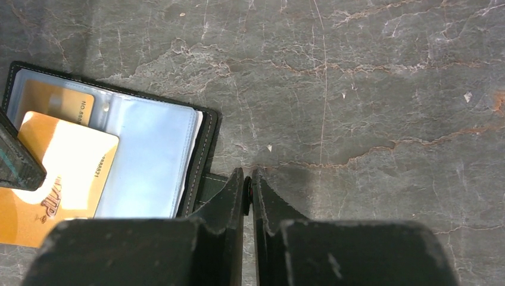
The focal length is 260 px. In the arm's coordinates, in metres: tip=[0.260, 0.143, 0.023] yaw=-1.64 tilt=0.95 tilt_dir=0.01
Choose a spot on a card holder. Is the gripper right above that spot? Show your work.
Card holder: at (121, 104)
Where the gripper would land: (251, 171)
Error right in the image ≈ -0.084 m
Error up in the image ≈ 0.044 m
Image right, in the arm's axes = (cos(yaw), sin(yaw)) = (cos(-1.64), sin(-1.64)) = (-0.069, -0.998)
Image up, in the arm's axes = (-sin(yaw), cos(yaw)) = (0.998, -0.069)
Move = error right · image right + error up · image up = -0.084 · (-0.069, -0.998) + 0.044 · (0.998, -0.069) = (0.050, 0.081) m
New position = tip + move = (0.260, 0.143) + (0.050, 0.081) = (0.310, 0.224) m
Distance to move = √(0.050² + 0.081²) = 0.095 m
Lined up (within 0.02 m)? 0.095 ≥ 0.02, so no
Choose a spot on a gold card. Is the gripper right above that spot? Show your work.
Gold card: at (72, 149)
Where the gripper would land: (251, 171)
Error right in the image ≈ -0.114 m
Error up in the image ≈ 0.015 m
Image right, in the arm's axes = (cos(yaw), sin(yaw)) = (cos(-1.64), sin(-1.64)) = (-0.069, -0.998)
Image up, in the arm's axes = (-sin(yaw), cos(yaw)) = (0.998, -0.069)
Move = error right · image right + error up · image up = -0.114 · (-0.069, -0.998) + 0.015 · (0.998, -0.069) = (0.023, 0.113) m
New position = tip + move = (0.260, 0.143) + (0.023, 0.113) = (0.283, 0.256) m
Distance to move = √(0.023² + 0.113²) = 0.115 m
Lined up (within 0.02 m)? 0.115 ≥ 0.02, so no
